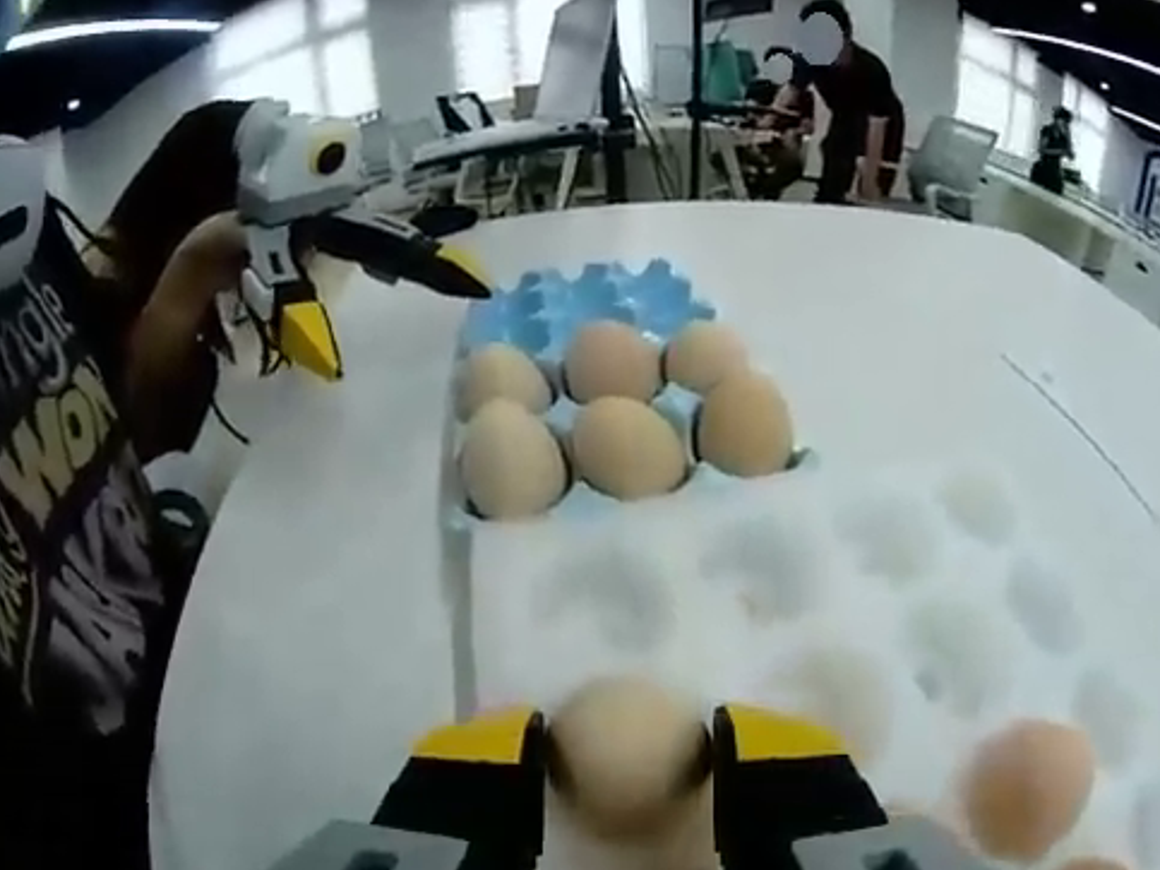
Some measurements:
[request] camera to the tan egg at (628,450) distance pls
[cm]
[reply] Looks like 19.3cm.
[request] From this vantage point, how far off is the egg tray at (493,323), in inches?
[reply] It's about 12.1in away.
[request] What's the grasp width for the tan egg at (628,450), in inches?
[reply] Somewhere near 1.7in.
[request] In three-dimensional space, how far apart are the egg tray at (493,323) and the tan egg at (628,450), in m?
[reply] It's about 0.166m.
